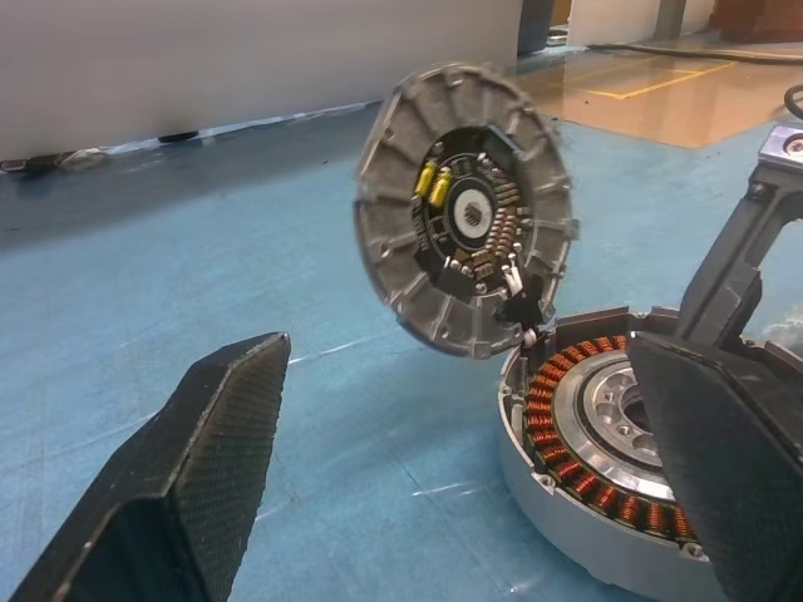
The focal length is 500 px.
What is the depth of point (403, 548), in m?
0.147
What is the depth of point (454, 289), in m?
0.154
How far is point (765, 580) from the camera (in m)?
0.063
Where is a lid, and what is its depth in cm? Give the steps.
Position in the image: (467, 228)
Edge pixels: (420, 74), (506, 349)
Size in pixels = sqrt((506 - 420)^2 + (349 - 74)^2) = 288 px
Real size: about 8.9 cm
Distance = focal length * real size / size in pixels = 500 * 8.9 / 288 = 15.5 cm
